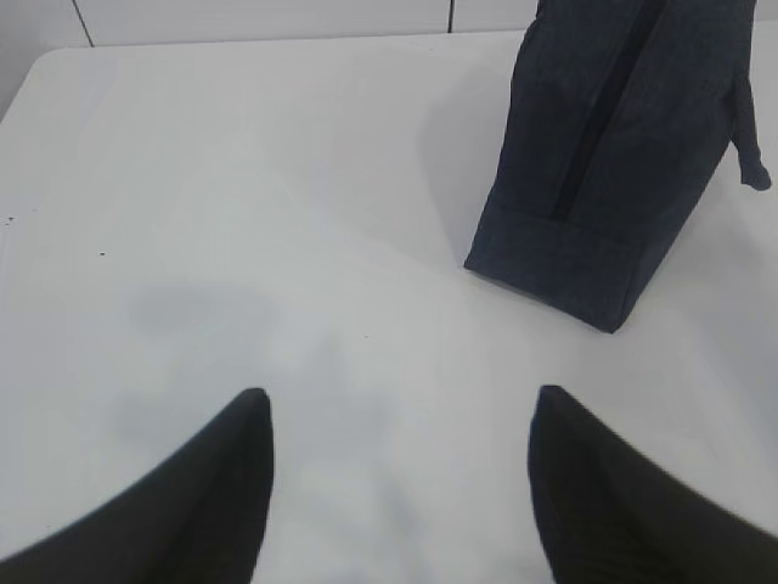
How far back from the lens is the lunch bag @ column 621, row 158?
The depth of the lunch bag @ column 621, row 158 is 332 mm.
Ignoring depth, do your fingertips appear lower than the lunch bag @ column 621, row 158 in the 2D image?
Yes.
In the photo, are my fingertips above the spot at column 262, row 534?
Yes.
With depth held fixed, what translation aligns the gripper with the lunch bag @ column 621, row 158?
In the plane normal to the approach direction, the tool must move to align with the lunch bag @ column 621, row 158 by 125 mm to the right and 12 mm up.
